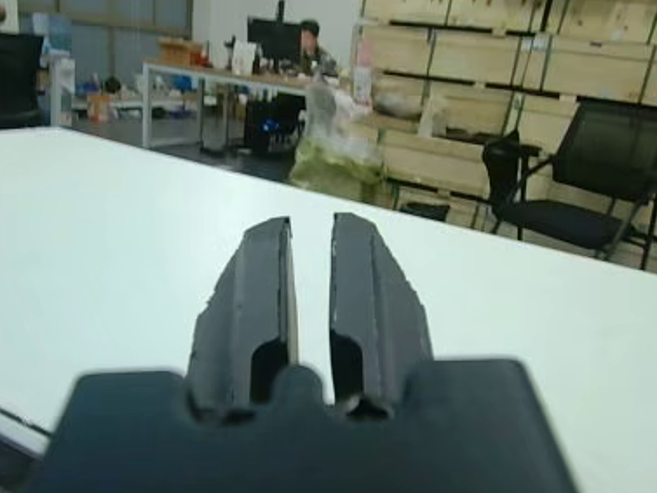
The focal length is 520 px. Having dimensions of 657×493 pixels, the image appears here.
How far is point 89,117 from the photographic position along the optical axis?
383.3 cm

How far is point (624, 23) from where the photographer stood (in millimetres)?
2446

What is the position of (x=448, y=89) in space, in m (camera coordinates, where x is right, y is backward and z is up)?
(0.629, -2.738, 0.823)

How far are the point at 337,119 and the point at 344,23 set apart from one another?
2.067 metres

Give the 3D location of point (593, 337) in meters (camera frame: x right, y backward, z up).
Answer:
(0.210, -0.417, -0.072)

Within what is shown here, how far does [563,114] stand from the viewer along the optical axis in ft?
7.870

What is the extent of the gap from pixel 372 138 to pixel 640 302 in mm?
2315

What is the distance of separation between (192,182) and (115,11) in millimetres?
4386

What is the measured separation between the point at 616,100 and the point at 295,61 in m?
2.094

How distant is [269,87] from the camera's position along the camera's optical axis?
3012mm

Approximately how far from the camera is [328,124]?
8.668ft

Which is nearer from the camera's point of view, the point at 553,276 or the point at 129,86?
the point at 553,276

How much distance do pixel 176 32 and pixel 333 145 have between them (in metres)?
3.247

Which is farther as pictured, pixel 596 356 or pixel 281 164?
pixel 281 164

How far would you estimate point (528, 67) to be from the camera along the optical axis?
2399 millimetres

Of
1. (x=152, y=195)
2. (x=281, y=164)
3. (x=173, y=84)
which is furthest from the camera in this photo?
(x=173, y=84)

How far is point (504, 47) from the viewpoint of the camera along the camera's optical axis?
2.585 m

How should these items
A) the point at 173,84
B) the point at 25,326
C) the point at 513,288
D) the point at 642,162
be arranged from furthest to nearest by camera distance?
the point at 173,84
the point at 642,162
the point at 513,288
the point at 25,326

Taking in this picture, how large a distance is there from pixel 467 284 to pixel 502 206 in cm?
169.1

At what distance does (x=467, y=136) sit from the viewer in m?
2.685

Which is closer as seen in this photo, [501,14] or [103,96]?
[501,14]

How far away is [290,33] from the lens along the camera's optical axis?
3544 millimetres

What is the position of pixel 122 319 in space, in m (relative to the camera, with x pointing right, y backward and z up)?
(-0.139, -0.344, -0.049)
